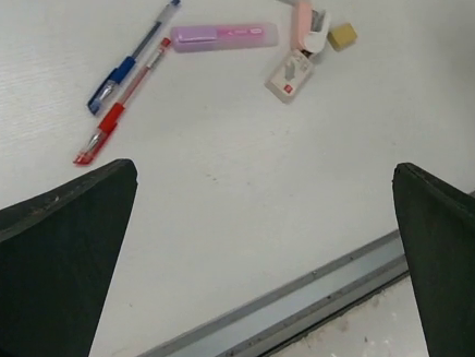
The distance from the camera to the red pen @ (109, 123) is 0.386m.
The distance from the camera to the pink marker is 0.436m.
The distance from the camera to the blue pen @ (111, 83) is 0.394m.
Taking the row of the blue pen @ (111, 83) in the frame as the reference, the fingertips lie below it.
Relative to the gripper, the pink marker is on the left.
